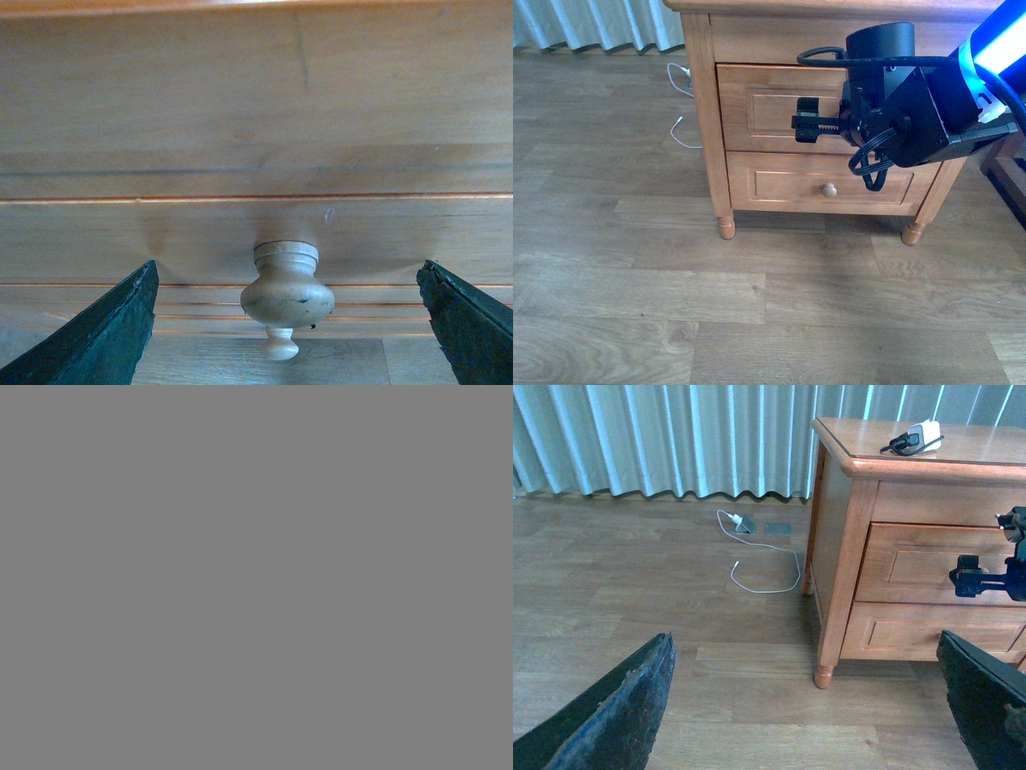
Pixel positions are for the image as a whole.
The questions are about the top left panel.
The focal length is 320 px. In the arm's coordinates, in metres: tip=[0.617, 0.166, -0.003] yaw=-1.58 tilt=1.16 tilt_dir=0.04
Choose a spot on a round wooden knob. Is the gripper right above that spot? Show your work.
Round wooden knob: pixel (287, 293)
Where the gripper would land: (282, 268)
Gap right in the image: about 0.001 m
Gap up in the image: about -0.015 m
Image right, in the arm's axes = (cos(yaw), sin(yaw)) = (cos(-1.58), sin(-1.58)) = (-0.009, -1.000)
Image up, in the arm's axes = (-sin(yaw), cos(yaw)) = (1.000, -0.009)
Move = gap right * image right + gap up * image up = 0.001 * (-0.009, -1.000) + (-0.015) * (1.000, -0.009) = (-0.015, -0.001) m
New position = tip + move = (0.617, 0.166) + (-0.015, -0.001) = (0.602, 0.165) m
Distance to move = sqrt((-0.015)^2 + (-0.001)^2) = 0.015 m
Lined up (within 0.02 m)? 0.015 < 0.02, so yes
